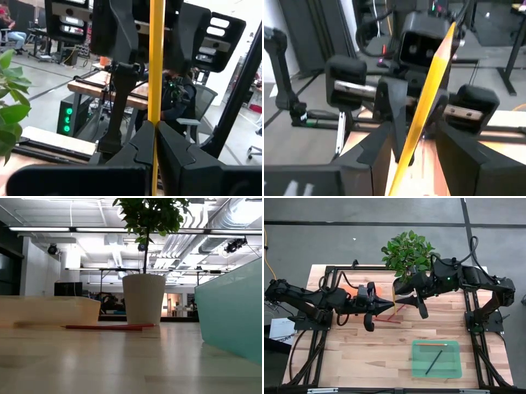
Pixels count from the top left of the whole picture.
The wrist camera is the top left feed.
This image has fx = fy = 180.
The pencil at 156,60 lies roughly 43 millimetres from the fingertips.
